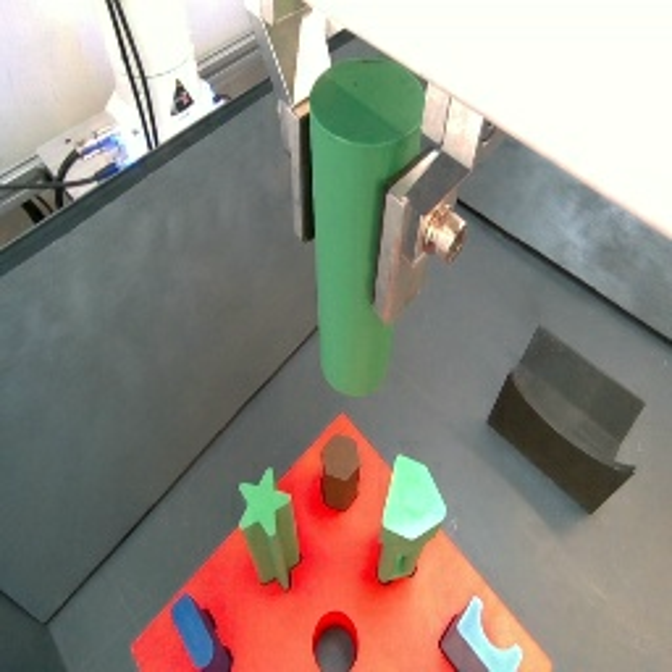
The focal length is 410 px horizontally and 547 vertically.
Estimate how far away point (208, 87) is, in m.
0.659
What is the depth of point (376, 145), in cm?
11.7
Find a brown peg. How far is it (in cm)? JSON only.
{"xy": [339, 473], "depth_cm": 32.9}
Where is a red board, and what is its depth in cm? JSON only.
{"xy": [274, 620], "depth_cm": 32.5}
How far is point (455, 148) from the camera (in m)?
0.112
